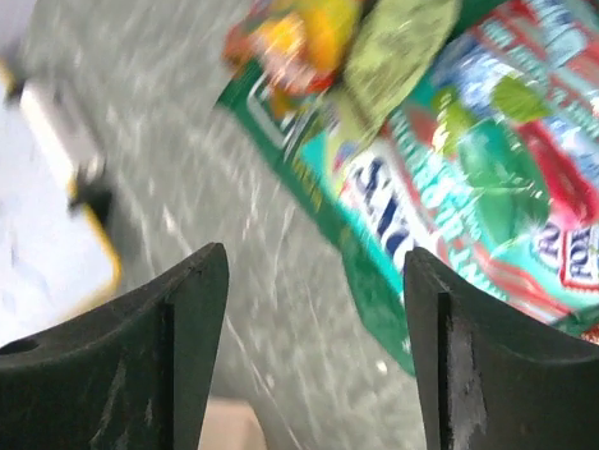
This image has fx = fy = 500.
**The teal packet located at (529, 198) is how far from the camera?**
18.2 cm

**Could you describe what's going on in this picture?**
Two black gripper fingers reach in from the bottom edge over a grey surface. A shiny, colorful plastic packet with green edges lies at the upper right, and a white object with yellowish edges is partly visible on the left. A blurry tan object peeks in at the bottom, and the whole view is somewhat out of focus.

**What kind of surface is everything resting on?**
A smooth, mottled grey surface

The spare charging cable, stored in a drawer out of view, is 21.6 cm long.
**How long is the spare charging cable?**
The spare charging cable is 21.6 cm long.

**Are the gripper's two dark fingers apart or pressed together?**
The two fingers are apart, with a wide gap between them.

